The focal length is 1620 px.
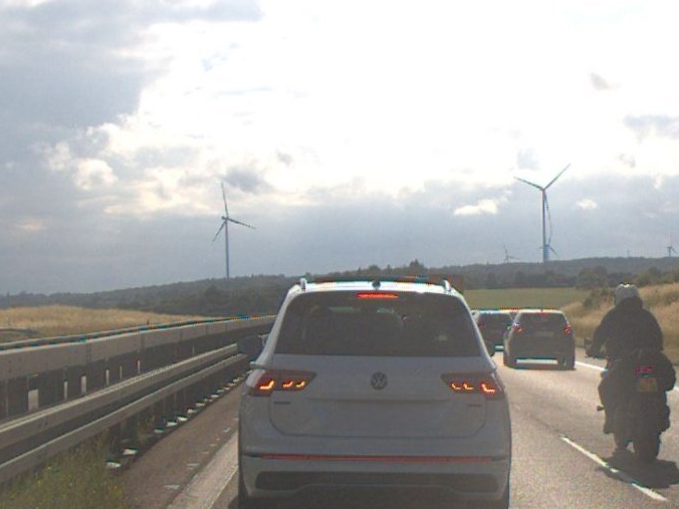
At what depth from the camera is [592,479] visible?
1437 centimetres

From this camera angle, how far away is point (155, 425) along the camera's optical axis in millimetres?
18890

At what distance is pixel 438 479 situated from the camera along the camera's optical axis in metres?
9.98

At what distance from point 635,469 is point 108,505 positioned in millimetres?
6160

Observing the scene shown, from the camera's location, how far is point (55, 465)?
11432 mm

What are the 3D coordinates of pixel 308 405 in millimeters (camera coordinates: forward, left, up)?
(10078, 188, -894)

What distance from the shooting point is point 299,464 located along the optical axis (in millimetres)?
10258

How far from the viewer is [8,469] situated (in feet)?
32.1

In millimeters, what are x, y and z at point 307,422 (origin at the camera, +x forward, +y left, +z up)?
(10090, 195, -1000)

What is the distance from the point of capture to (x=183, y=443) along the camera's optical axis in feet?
59.4

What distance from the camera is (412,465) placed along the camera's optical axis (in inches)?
398

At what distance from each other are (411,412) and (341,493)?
25.5 inches

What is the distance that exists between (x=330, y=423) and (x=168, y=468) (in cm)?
540

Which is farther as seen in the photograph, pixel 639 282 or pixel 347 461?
pixel 639 282

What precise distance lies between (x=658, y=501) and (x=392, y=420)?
354 centimetres

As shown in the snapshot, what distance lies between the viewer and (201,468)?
15.1m

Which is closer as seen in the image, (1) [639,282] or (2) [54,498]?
(2) [54,498]

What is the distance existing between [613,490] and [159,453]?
5.56 meters

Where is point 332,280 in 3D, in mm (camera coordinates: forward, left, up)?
(10387, 41, -161)

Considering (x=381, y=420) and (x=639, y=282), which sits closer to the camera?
(x=381, y=420)

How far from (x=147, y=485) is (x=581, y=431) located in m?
7.47
